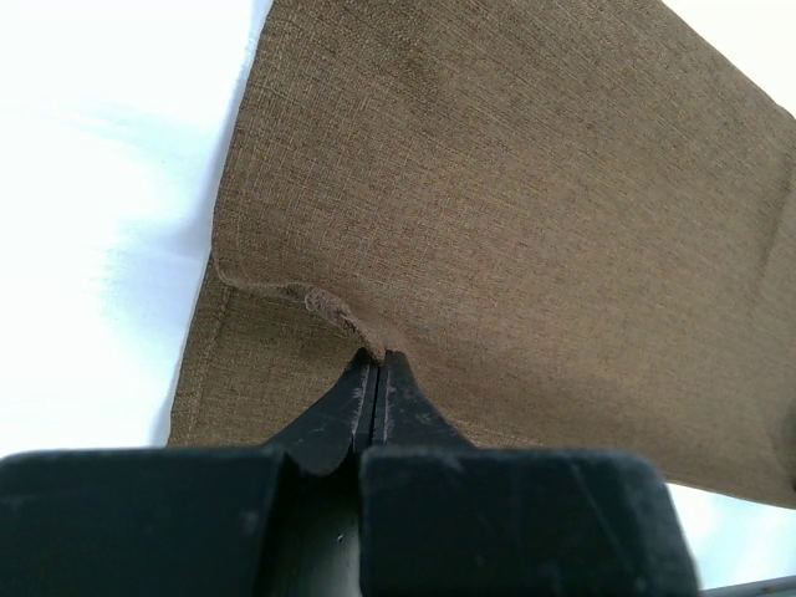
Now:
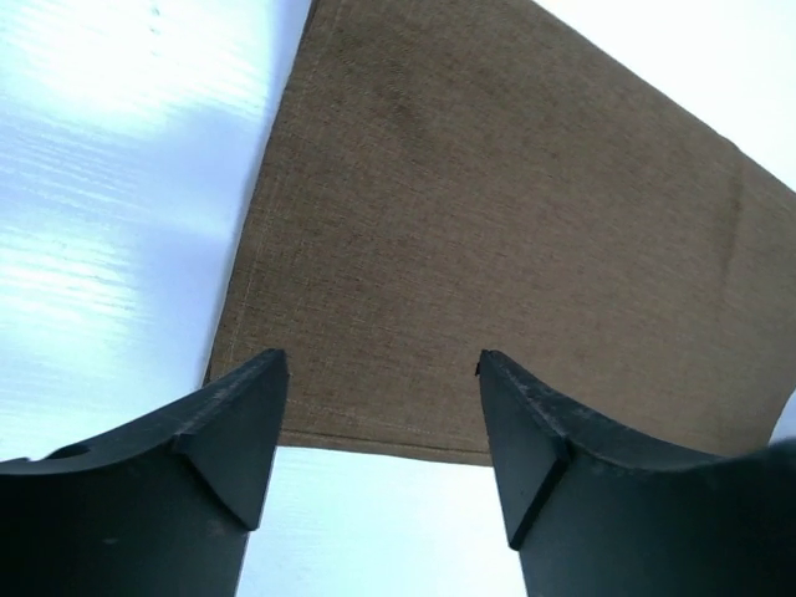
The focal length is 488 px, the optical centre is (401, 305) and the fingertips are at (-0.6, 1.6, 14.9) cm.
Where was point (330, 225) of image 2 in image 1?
[322, 210]
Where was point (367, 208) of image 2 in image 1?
[367, 189]
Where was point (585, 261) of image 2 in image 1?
[615, 251]
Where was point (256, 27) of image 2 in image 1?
out of view
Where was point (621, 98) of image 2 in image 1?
[674, 57]
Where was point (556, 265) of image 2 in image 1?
[583, 256]
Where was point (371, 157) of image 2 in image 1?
[371, 125]
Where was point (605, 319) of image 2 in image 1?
[632, 315]
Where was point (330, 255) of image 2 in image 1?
[321, 247]
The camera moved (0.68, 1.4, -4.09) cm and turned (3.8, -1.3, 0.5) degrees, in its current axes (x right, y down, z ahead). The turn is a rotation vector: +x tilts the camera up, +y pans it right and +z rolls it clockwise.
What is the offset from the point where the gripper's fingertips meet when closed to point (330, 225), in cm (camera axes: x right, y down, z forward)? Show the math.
Match in image 1: (322, 210)
Lens distortion: small
Corrected for the turn = (322, 210) rotated by (-3.8, 1.3, -0.5) degrees = (333, 244)
Disparity in y = 244 − 225 = 19 px
Pixels from centre = 244 − 305 = -61 px
Depth = (focal length × move down − pixels from centre × move ahead) ÷ disparity = (488 × 1.4 − (-61) × (-4.09)) ÷ 19 = (683.2 − 249.49) ÷ 19 = 433.71 ÷ 19 = 22.8 cm
Right of the camera = (x − centre x) × depth ÷ focal length = (330 − 401) × 22.8 ÷ 488 = -3.3 cm
Down from the camera = (y − centre y) × depth ÷ focal length = (225 − 305) × 22.8 ÷ 488 = -3.7 cm
From the fingertips = (right, down, depth) − fingertips = (-3.3, -3.7, 22.8) − (-0.6, 1.6, 14.9) = (-2.7, -5.3, 7.9) cm
Would closing now pinch that exact spot? no
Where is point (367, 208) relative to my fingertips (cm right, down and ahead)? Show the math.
Match in image 1: (367, 189)
Lens distortion: small
Corrected for the turn = (367, 189) rotated by (-3.8, 1.3, -0.5) degrees = (378, 223)
Disparity in y = 223 − 208 = 15 px
Pixels from centre = 223 − 305 = -82 px
Depth = (focal length × move down − pixels from centre × move ahead) ÷ disparity = (488 × 1.4 − (-82) × (-4.09)) ÷ 15 = (683.2 − 335.38) ÷ 15 = 347.82 ÷ 15 = 23.2 cm
Right of the camera = (x − centre x) × depth ÷ focal length = (367 − 401) × 23.2 ÷ 488 = -1.6 cm
Down from the camera = (y − centre y) × depth ÷ focal length = (208 − 305) × 23.2 ÷ 488 = -4.6 cm
From the fingertips = (right, down, depth) − fingertips = (-1.6, -4.6, 23.2) − (-0.6, 1.6, 14.9) = (-1.0, -6.2, 8.3) cm
Would closing now pinch that exact spot? no
